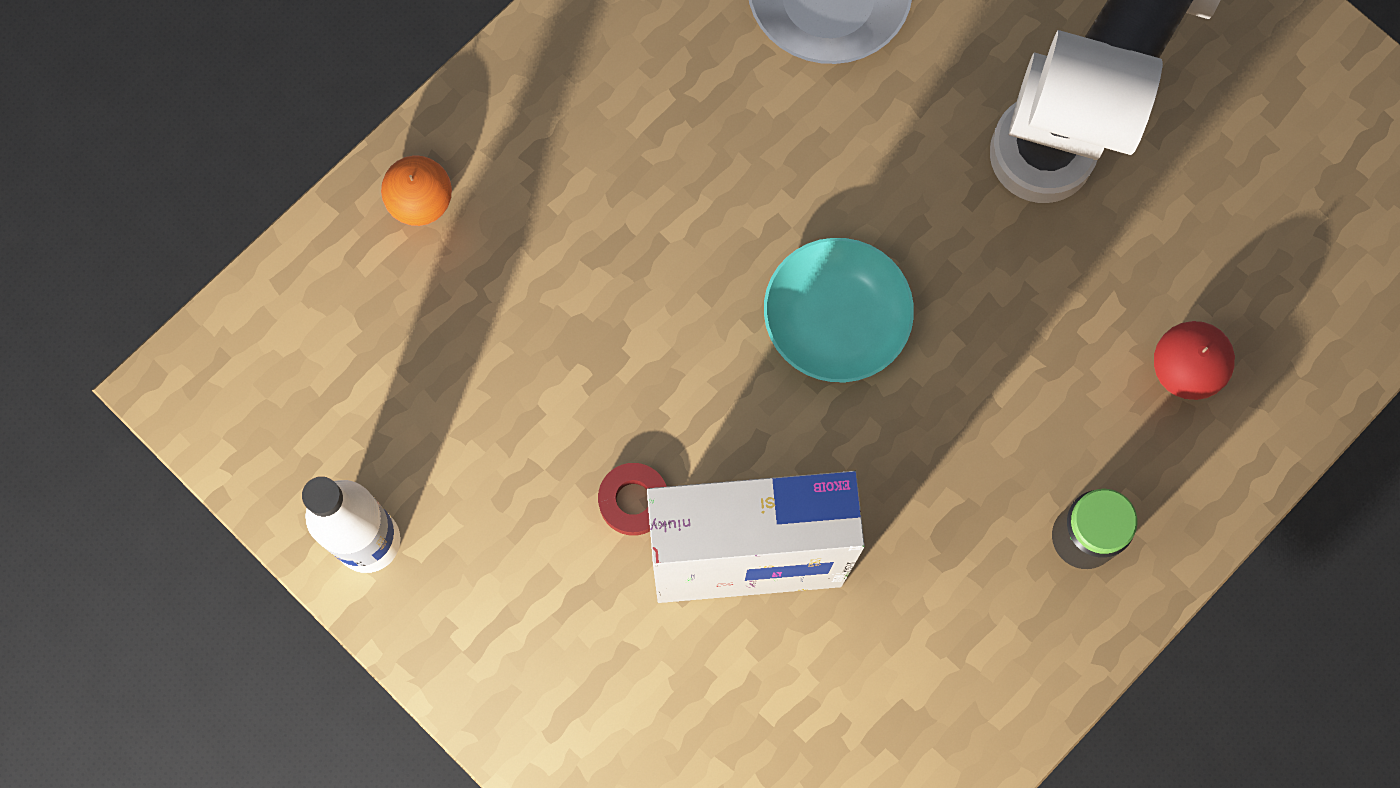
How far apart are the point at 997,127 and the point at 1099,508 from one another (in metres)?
0.389

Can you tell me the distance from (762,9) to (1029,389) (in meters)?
0.449

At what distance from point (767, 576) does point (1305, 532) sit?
107.8 centimetres

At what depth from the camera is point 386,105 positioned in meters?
2.572

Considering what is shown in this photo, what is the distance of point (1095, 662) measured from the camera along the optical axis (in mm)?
1738

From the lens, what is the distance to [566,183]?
1840 millimetres

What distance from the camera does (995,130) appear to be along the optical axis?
1.822 m

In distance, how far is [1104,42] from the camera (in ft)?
4.871

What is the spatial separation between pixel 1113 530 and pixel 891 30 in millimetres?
535

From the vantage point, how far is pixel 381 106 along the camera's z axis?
257.2 cm

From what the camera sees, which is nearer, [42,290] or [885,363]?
[885,363]

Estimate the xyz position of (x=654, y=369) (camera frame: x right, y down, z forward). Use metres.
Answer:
(-0.043, -0.023, 1.799)

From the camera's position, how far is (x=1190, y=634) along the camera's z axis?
241.5 centimetres

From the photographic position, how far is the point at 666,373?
1.798 m

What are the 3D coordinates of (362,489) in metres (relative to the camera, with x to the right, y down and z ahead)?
(-0.285, 0.081, 1.624)

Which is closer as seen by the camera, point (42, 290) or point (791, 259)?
point (791, 259)

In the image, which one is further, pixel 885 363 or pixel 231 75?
pixel 231 75
